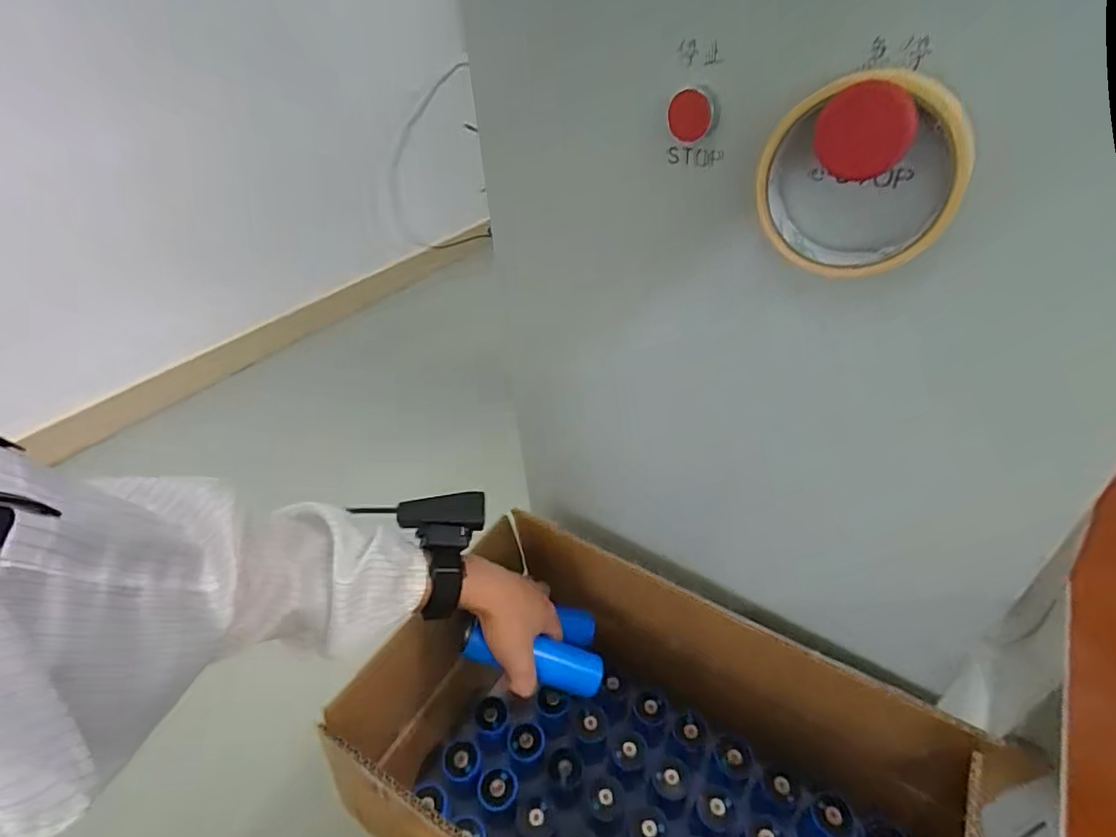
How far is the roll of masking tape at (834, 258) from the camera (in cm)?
25.9
